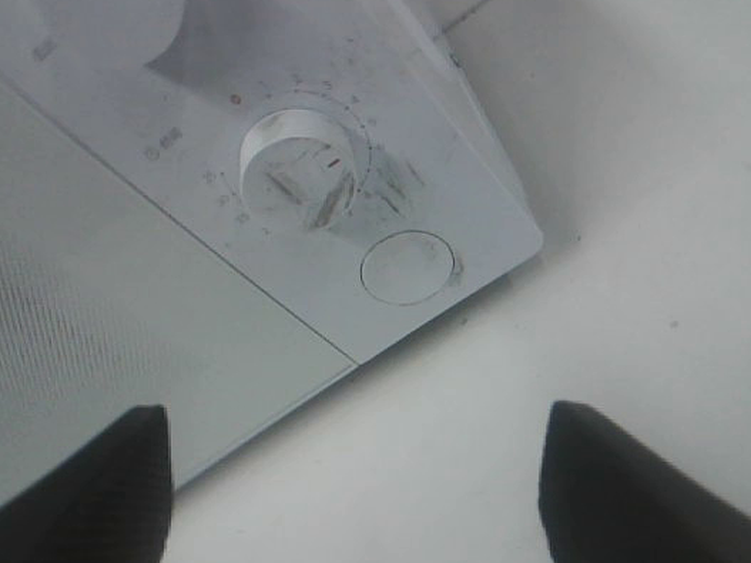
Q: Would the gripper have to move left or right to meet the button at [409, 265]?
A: right
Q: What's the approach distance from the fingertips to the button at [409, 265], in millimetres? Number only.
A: 147
